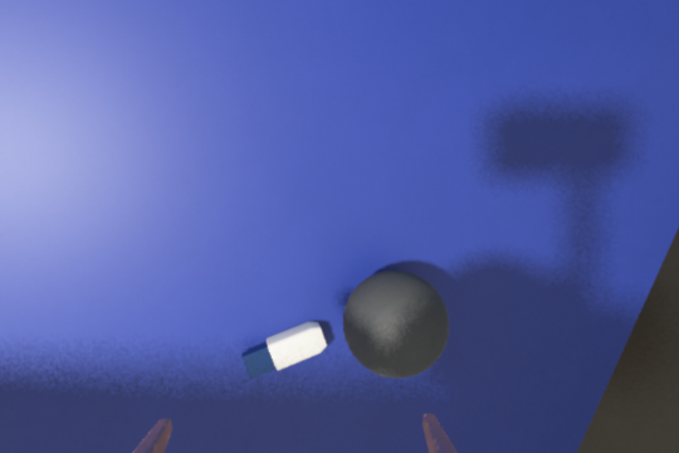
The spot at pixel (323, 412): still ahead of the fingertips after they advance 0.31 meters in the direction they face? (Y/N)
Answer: N
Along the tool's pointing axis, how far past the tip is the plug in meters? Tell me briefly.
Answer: 0.128 meters along the approach axis.
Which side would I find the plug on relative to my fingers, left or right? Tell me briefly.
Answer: Should be left.
